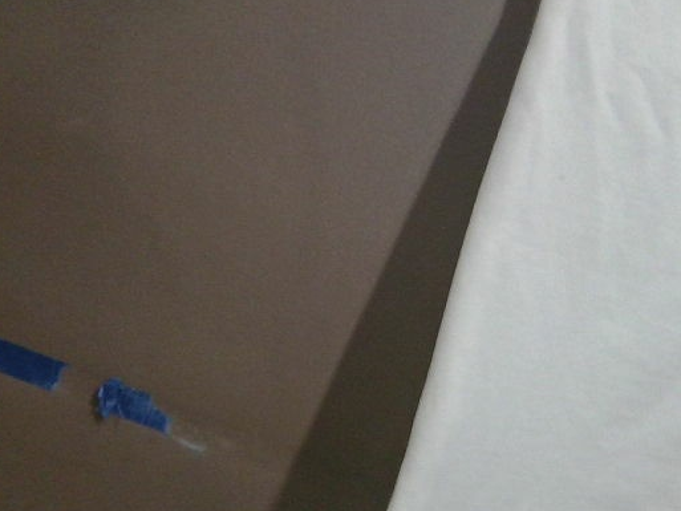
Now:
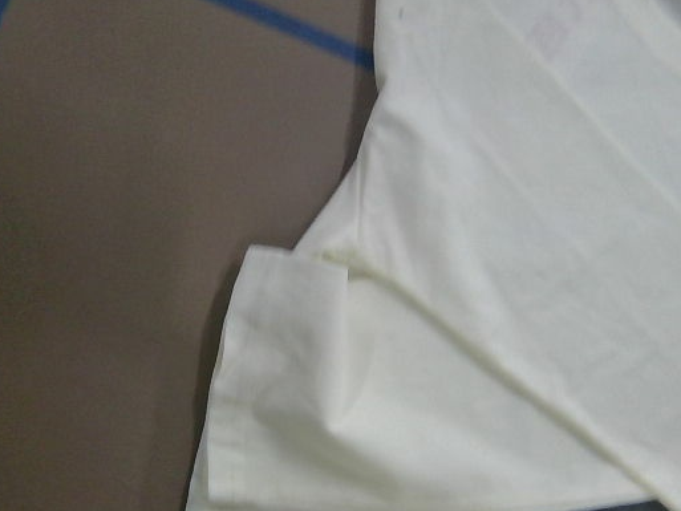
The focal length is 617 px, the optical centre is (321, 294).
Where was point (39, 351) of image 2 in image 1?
out of view
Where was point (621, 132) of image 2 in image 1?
out of view
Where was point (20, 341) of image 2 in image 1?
out of view
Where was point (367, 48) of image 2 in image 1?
out of view
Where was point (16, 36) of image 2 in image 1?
out of view
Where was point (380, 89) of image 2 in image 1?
out of view
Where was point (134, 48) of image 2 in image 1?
out of view
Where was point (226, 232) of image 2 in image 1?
out of view
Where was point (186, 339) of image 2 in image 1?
out of view
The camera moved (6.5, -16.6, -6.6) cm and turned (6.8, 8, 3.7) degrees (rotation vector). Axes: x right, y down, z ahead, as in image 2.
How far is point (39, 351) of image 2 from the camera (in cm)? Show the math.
Match in image 1: out of view, so can't triangulate
Depth ≈ 27.9 cm
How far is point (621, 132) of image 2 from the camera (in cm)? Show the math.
Match in image 1: out of view, so can't triangulate
Depth ≈ 35.7 cm
